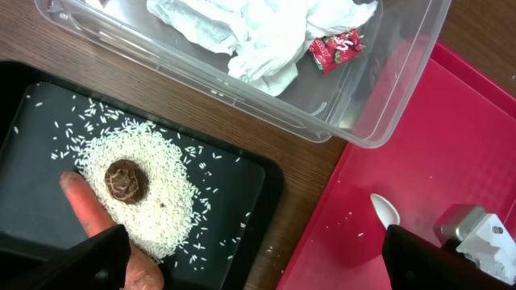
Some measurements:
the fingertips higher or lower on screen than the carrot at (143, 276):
higher
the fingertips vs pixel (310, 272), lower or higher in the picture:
higher
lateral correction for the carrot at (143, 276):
left
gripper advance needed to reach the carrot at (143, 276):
9.4 cm
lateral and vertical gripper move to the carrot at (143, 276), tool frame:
left: 10.7 cm and down: 14.5 cm
